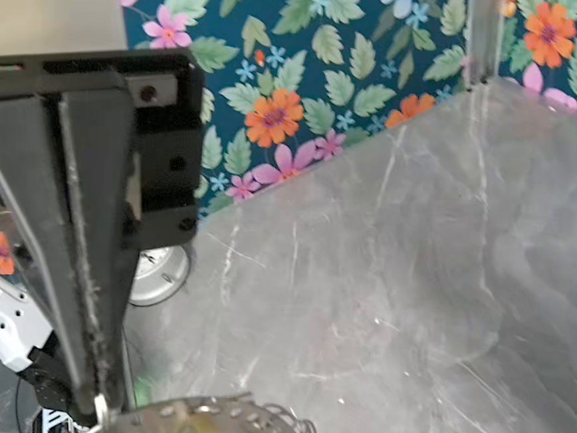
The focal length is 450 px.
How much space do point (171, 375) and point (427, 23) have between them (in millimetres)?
676

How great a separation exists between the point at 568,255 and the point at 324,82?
429 millimetres

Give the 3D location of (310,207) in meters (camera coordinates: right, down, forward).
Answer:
(0.029, -0.011, 0.716)

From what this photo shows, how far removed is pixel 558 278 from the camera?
547mm

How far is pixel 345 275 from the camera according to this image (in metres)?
0.603

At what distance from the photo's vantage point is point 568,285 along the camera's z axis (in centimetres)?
53.9

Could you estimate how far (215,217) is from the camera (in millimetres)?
748

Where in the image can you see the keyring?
(228, 419)

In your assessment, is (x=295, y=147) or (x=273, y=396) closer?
(x=273, y=396)

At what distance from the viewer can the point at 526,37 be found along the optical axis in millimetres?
815

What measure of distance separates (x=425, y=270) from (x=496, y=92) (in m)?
0.388

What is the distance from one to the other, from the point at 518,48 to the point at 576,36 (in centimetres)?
10.3

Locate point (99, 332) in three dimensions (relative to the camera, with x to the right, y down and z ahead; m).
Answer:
(-0.044, 0.025, 0.097)

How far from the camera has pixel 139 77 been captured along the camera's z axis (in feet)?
0.479

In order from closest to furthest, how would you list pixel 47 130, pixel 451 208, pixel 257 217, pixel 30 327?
1. pixel 47 130
2. pixel 30 327
3. pixel 451 208
4. pixel 257 217

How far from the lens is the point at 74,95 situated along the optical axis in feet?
0.397

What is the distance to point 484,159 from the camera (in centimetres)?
71.3

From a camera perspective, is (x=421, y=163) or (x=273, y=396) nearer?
(x=273, y=396)
